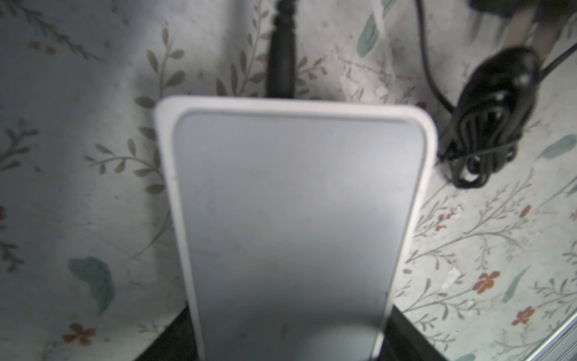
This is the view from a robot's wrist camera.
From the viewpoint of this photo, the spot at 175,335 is 7cm away.
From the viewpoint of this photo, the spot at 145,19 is 6cm away.
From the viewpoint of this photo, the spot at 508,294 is 14cm away.
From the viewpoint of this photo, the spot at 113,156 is 7cm away.
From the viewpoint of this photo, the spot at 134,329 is 9cm away.
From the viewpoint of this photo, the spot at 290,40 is 7cm away.
